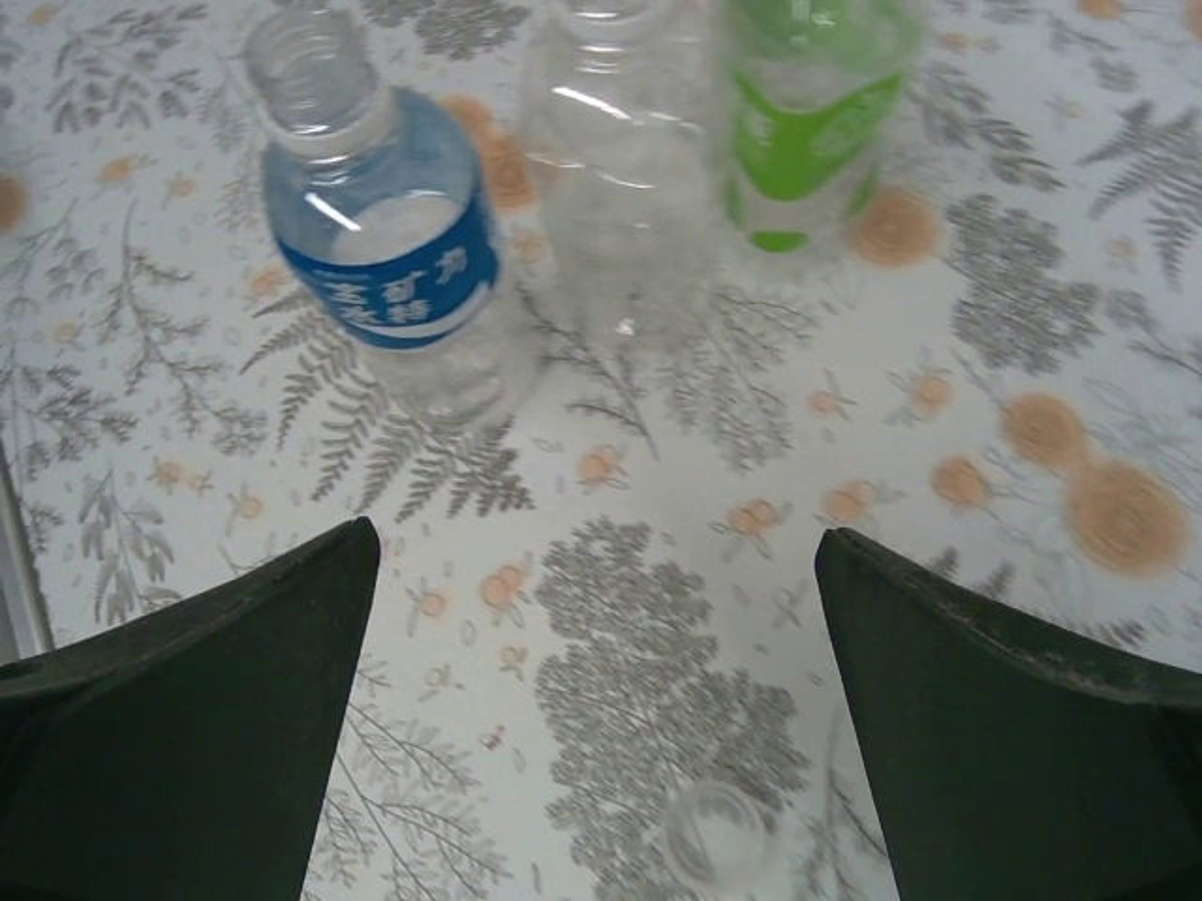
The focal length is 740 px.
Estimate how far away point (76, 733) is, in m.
0.07
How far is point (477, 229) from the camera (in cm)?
21.3
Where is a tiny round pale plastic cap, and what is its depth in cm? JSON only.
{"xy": [716, 836], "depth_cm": 24.1}
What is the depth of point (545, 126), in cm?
21.4
